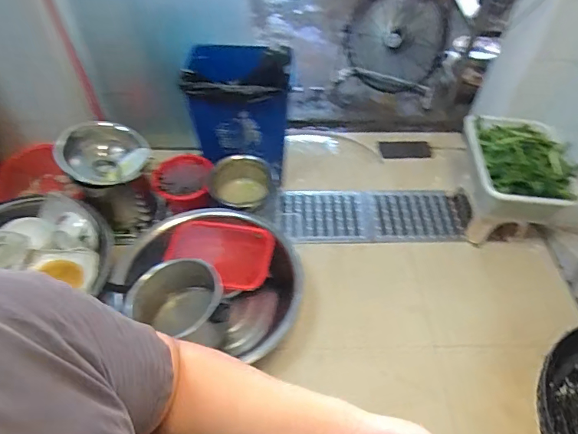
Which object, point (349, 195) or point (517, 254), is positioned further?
point (349, 195)

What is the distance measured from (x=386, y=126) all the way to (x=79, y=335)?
2.389 metres

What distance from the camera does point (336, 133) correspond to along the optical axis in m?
2.350

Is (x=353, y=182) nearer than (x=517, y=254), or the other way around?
(x=517, y=254)

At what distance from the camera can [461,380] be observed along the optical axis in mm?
1498

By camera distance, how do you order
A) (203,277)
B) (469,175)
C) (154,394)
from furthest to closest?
1. (469,175)
2. (203,277)
3. (154,394)

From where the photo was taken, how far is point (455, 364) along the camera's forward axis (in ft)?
5.030

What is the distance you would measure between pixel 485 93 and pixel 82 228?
188.3 centimetres

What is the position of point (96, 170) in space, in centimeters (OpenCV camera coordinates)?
(-76.3, -18.4, 172.4)

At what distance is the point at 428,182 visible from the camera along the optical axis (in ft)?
6.927

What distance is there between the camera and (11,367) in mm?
222

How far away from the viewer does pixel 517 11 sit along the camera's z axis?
176.5 centimetres

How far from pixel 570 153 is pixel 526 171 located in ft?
1.348

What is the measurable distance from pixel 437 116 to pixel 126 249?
1.772 m

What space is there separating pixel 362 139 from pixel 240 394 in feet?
6.479

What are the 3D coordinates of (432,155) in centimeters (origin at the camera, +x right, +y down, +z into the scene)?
(71.9, -30.9, 217.1)

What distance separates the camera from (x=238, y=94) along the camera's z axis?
163.7 centimetres

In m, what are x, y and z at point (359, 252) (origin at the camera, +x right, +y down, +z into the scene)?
(0.297, 0.151, 1.839)

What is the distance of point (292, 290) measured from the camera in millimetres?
1435

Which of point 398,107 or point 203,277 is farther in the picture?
point 398,107

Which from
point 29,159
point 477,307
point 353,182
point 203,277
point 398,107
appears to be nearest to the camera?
point 203,277

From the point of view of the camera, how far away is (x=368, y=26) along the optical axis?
2.605 meters

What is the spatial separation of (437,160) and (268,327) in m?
1.244
